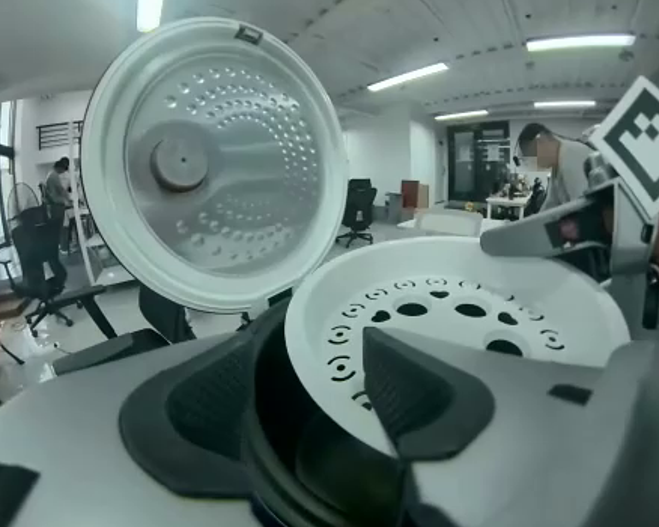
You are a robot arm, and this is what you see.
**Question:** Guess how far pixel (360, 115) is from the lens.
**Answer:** Roughly 4740 mm.

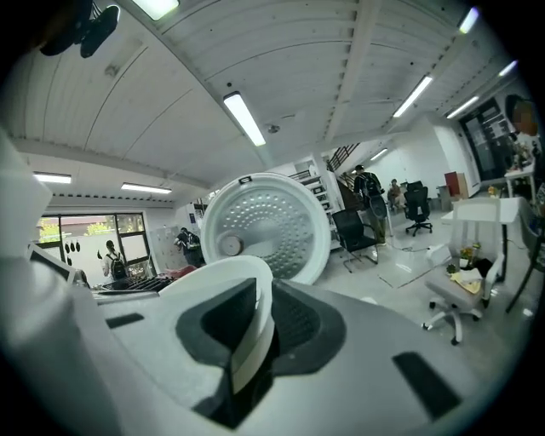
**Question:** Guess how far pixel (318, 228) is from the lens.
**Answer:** Roughly 247 mm.

